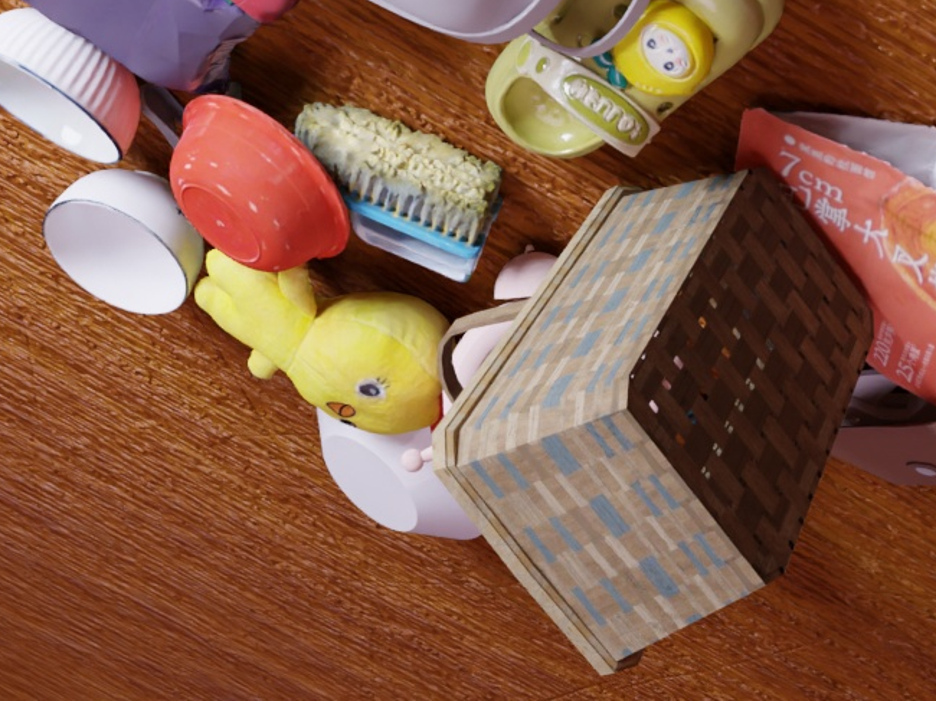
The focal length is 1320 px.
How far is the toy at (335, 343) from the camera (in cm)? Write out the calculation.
Edges: (194, 300), (438, 366)
Physical size across the line of sight: about 17.2 cm
Apparent size = sqrt((438 - 194)^2 + (366 - 300)^2) = 253 px
Distance = focal length * physical size / apparent size = 1320 * 17.2 / 253 = 89.7 cm
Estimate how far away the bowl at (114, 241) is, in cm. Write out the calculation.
Edges: (45, 241), (203, 241)
Physical size across the line of sight: about 11.2 cm
Apparent size = 203 - 45 = 158 px
Distance = focal length * physical size / apparent size = 1320 * 11.2 / 158 = 93.6 cm
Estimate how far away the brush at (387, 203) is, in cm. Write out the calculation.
Edges: (293, 127), (498, 215)
Physical size across the line of sight: about 13.6 cm
Apparent size = sqrt((498 - 293)^2 + (215 - 127)^2) = 223 px
Distance = focal length * physical size / apparent size = 1320 * 13.6 / 223 = 80.5 cm
